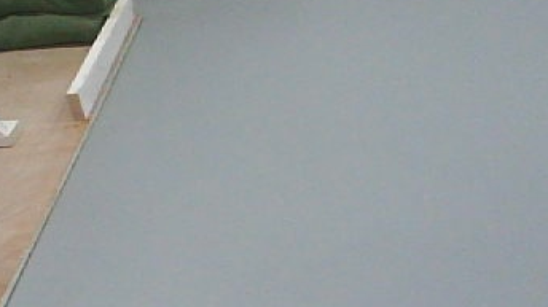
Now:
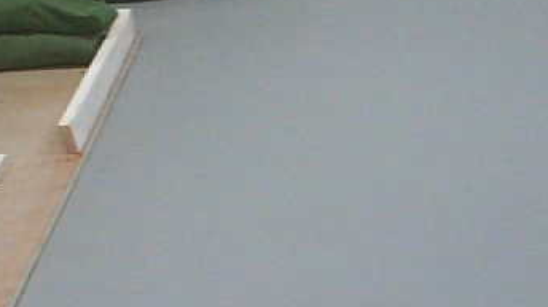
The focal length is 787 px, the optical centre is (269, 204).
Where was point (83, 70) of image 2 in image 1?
[87, 48]
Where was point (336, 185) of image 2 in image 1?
[324, 143]
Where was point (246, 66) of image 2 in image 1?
[239, 42]
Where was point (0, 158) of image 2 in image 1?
[13, 124]
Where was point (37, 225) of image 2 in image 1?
[50, 181]
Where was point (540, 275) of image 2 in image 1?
[506, 214]
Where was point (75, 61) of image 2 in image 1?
[79, 40]
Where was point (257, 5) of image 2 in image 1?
out of view
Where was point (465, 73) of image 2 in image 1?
[443, 46]
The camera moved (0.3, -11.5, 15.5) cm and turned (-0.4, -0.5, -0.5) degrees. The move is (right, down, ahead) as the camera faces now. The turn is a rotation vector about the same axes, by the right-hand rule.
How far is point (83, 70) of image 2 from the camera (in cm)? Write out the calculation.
Same point in image 1: (87, 48)
Lens distortion: small
Corrected for the turn = (87, 48) rotated by (0.4, 0.5, 0.5) degrees = (95, 41)
Disparity in y = 41 − 70 = -29 px
Pixels from centre = 41 − 204 = -163 px
Depth = (focal length × move down − pixels from centre × move ahead) / disparity = (787 × (-11.5) − (-163) × 15.5) / (-29) = (-9050.5 − (-2526.5)) / (-29) = -6524 / (-29) = 225.0 cm
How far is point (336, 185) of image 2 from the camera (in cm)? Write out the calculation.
Same point in image 1: (324, 143)
Lens distortion: small
Corrected for the turn = (324, 143) rotated by (0.4, 0.5, 0.5) degrees = (331, 138)
Disparity in y = 138 − 185 = -47 px
Pixels from centre = 138 − 204 = -66 px
Depth = (focal length × move down − pixels from centre × move ahead) / disparity = (787 × (-11.5) − (-66) × 15.5) / (-47) = (-9050.5 − (-1023)) / (-47) = -8027.5 / (-47) = 170.8 cm
